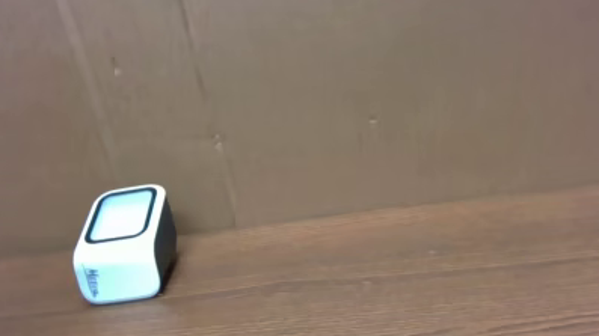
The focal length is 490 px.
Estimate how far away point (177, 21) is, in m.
0.558
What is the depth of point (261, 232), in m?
0.632
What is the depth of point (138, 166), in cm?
63.8
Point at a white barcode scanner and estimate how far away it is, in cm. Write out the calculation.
Position in the image: (124, 252)
Endpoints: (75, 251), (175, 237)
Apparent span = √((175 − 75)² + (251 − 237)²) = 101 px
Actual span ≈ 10.9 cm
Distance from the camera = focal length × actual span / apparent span = 490 × 10.9 / 101 = 52.9 cm
